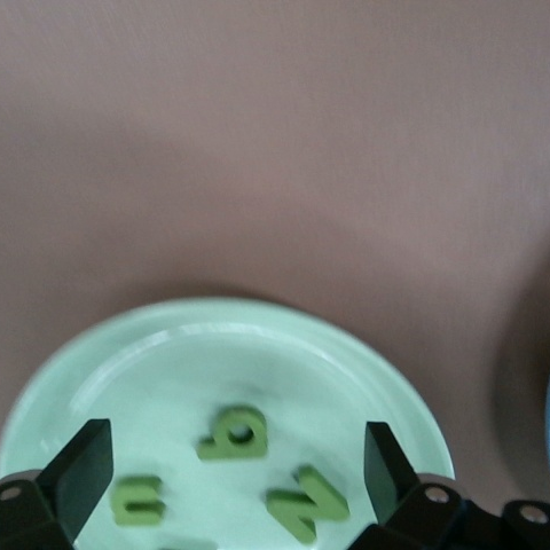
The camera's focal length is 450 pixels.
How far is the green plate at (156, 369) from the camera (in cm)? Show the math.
Actual span ≈ 17.5 cm
Edge pixels: (7, 424), (435, 424)
Span in the image = 435 - 7 = 428 px
Depth = focal length · actual span / span in the image = 450 · 17.5 / 428 = 18.4 cm
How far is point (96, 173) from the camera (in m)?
0.183
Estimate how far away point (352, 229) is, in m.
0.185
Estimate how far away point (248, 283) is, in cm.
19.2
